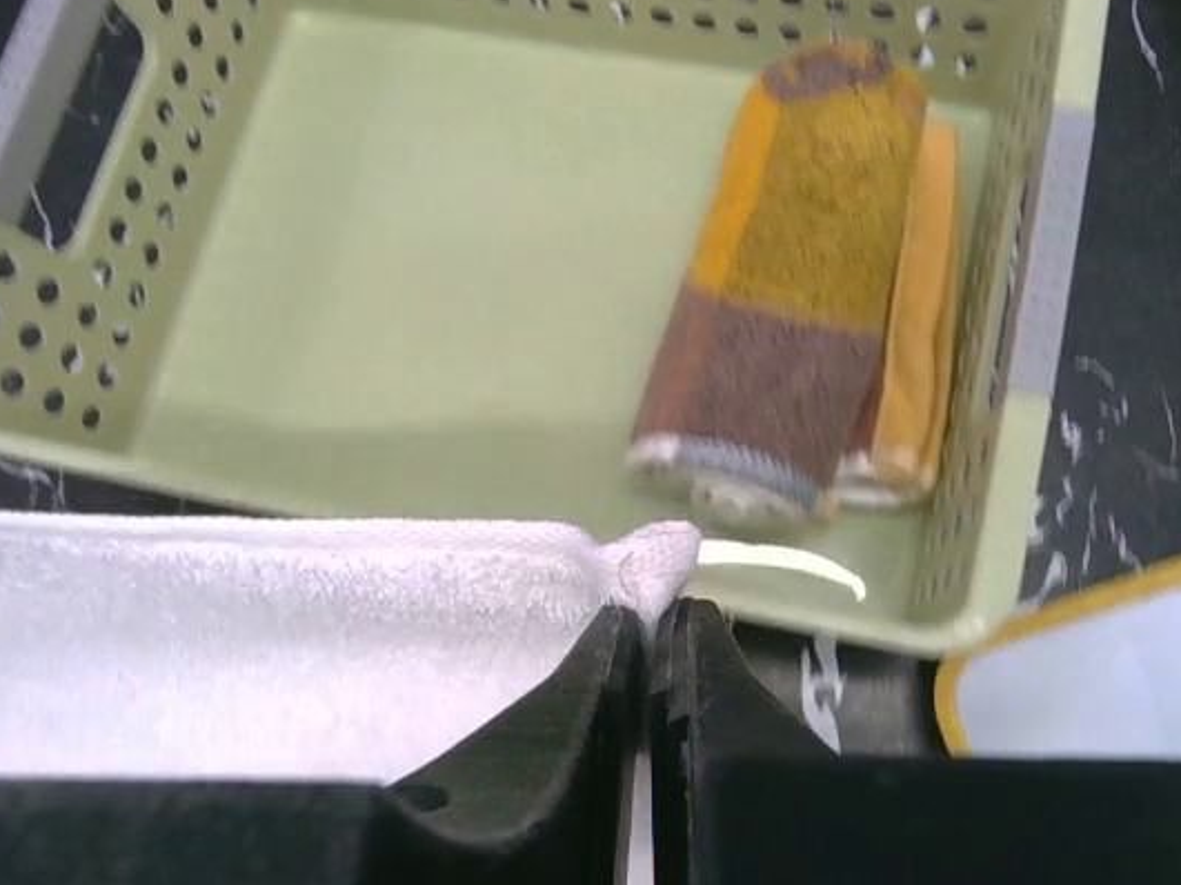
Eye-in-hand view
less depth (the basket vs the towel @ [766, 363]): The towel
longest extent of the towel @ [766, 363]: 134 mm
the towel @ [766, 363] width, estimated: 57 mm
